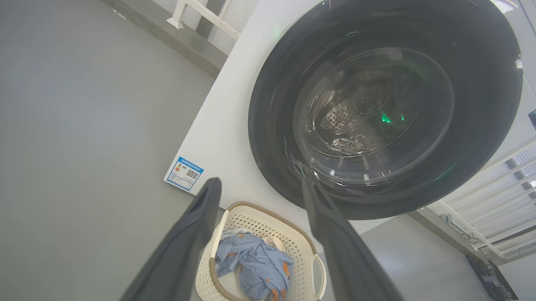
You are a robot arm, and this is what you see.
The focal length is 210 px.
How much jaw opening does the blue label sticker at pixel column 185, row 174 require? Answer in cm.
6.2 cm
Checking: how far is the blue label sticker at pixel column 185, row 174 from the white railing at pixel column 215, row 19? Answer in cm.
69.2 cm
Tell me how far into the scene the blue label sticker at pixel column 185, row 174 sits, measured from the camera. Answer in cm.
51.0 cm
What's the depth to the white railing at pixel column 215, row 19? Answer in cm.
85.0 cm
